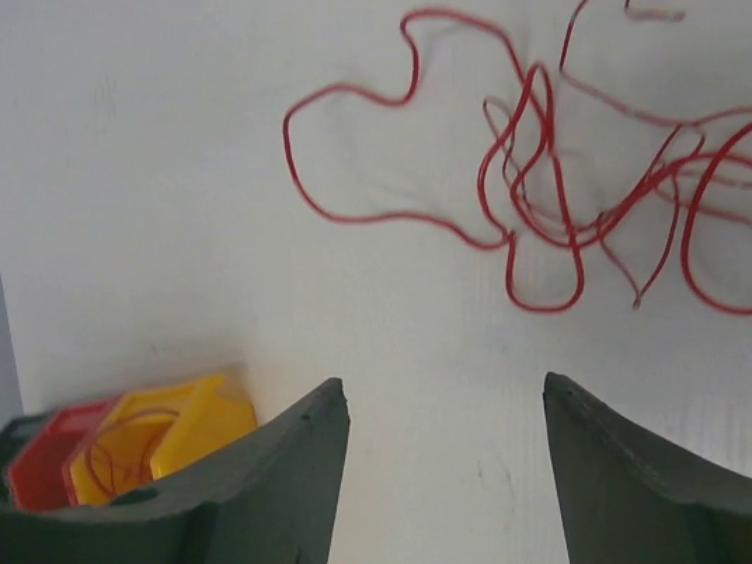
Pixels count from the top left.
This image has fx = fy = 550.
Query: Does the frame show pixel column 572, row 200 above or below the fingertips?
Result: above
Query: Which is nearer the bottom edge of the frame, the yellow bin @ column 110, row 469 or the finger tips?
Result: the yellow bin @ column 110, row 469
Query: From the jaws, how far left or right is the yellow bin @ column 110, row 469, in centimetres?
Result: left 24.4
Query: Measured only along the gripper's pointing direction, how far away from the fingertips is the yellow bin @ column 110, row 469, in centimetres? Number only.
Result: 8.4
